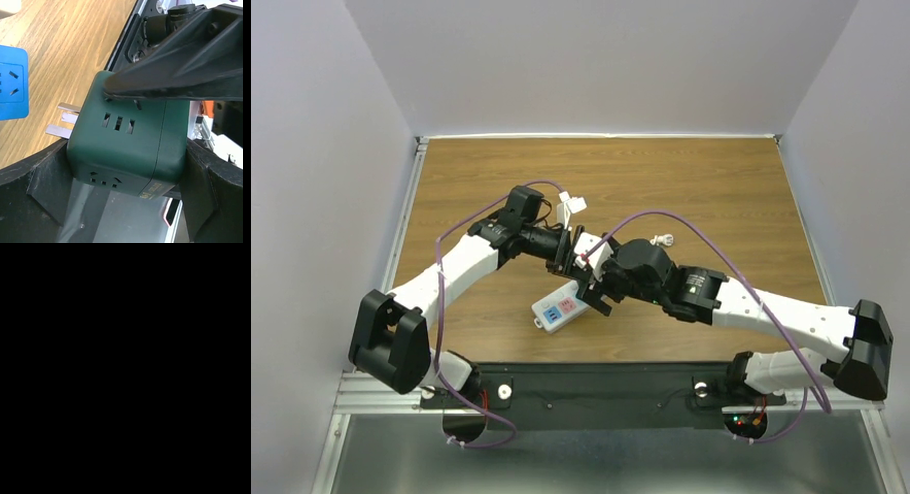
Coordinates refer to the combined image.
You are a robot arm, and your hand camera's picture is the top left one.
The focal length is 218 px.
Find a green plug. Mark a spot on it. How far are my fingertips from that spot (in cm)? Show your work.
Where the fingertips would meet: at (125, 136), depth ≈ 14.9 cm
Green plug: at (122, 143), depth ≈ 10.3 cm
Ahead = object depth − fingertip depth = 10.3 − 14.9 = -4.6 cm
Right of the fingertips ≈ 0.0 cm
Down from the fingertips ≈ -0.2 cm
Straight-line distance = √(ahead² + right² + down²) = √((-4.6)² + 0.0² + (-0.2)²) = 4.6 cm
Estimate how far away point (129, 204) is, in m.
0.497
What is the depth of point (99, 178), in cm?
11.6
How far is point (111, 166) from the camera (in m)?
0.101
